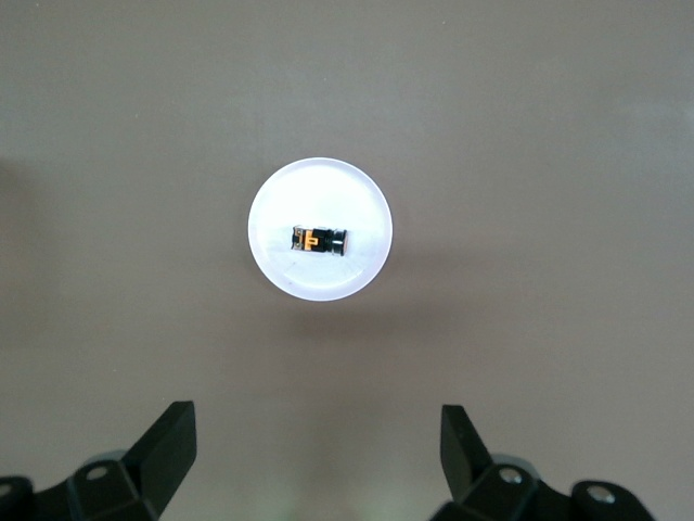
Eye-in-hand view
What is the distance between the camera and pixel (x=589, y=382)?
60 cm
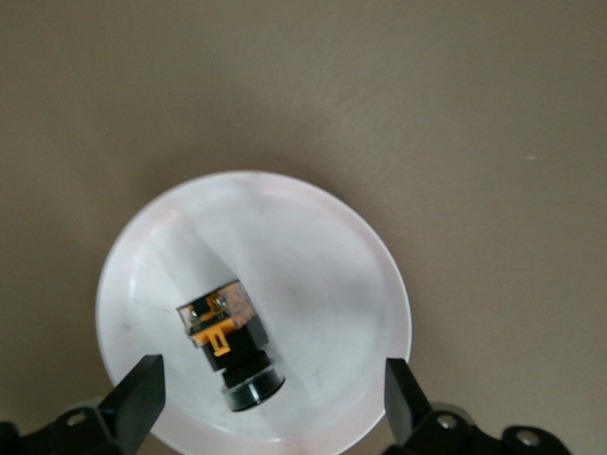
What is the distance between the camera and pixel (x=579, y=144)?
21 cm
